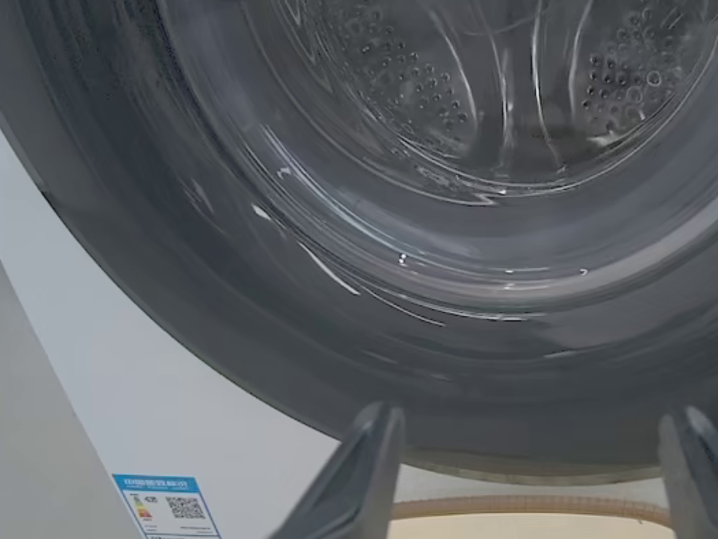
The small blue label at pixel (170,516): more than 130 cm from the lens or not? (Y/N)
N
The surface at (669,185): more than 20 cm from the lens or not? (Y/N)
Y
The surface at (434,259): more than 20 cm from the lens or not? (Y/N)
Y
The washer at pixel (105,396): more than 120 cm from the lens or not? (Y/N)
N
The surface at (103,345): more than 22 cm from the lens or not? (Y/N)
Y
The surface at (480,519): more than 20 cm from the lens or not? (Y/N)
Y
